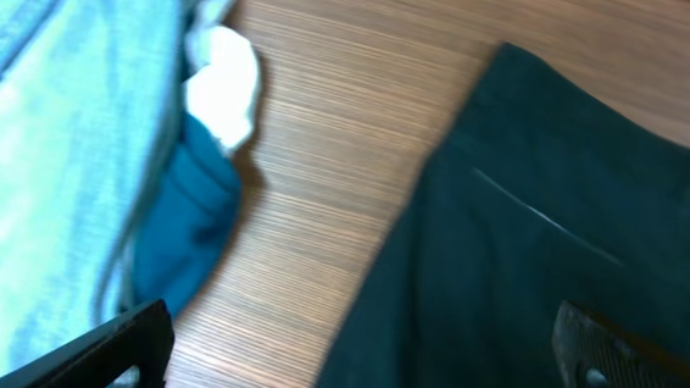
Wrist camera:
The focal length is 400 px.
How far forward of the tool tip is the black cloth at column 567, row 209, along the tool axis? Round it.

About 18 cm

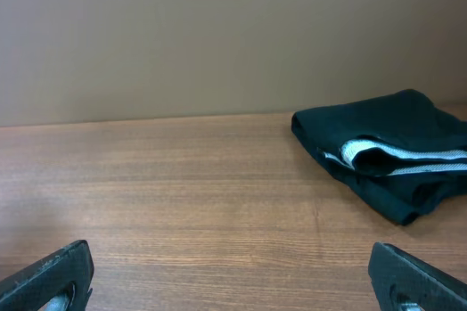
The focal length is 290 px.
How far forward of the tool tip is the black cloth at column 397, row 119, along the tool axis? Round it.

About 35 cm

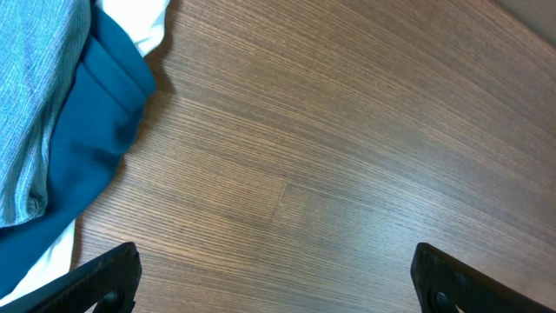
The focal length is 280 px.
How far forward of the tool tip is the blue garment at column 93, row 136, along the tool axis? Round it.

About 11 cm

